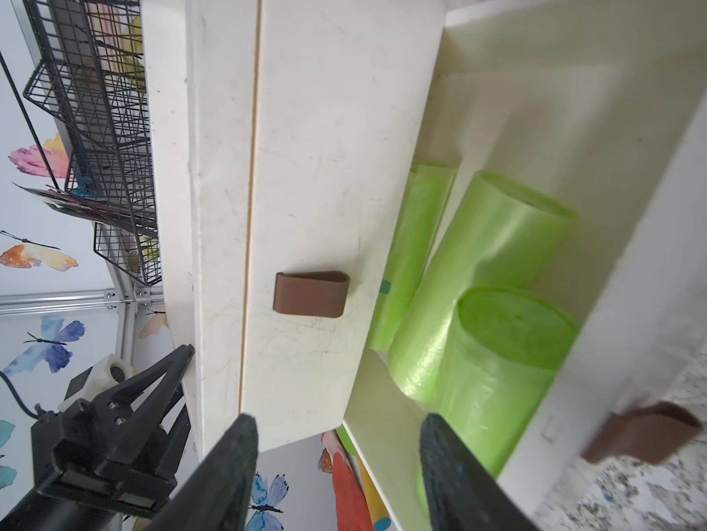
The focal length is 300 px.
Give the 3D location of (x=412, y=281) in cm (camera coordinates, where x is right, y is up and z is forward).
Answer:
(4.3, -1.1, 22.5)

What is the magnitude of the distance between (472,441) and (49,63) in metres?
0.503

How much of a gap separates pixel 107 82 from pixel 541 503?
53.3 cm

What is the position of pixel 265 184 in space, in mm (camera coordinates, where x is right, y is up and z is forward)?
(-36, 30, 117)

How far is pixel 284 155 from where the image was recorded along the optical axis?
116 millimetres

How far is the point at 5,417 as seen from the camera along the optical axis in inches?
19.20

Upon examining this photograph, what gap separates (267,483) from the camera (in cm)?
60.2

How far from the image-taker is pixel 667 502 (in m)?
0.197

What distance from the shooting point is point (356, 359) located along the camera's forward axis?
7.64 inches

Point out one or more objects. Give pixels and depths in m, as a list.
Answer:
- open drawer (647, 239): 0.083 m

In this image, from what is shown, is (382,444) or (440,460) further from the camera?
(382,444)

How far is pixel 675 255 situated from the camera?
3.12 inches

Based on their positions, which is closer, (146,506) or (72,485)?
(72,485)

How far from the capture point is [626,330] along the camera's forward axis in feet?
0.288

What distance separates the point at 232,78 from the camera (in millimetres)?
98

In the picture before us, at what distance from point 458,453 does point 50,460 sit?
23.7cm

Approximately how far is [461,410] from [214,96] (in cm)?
15.1

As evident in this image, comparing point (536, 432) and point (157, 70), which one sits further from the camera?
point (157, 70)
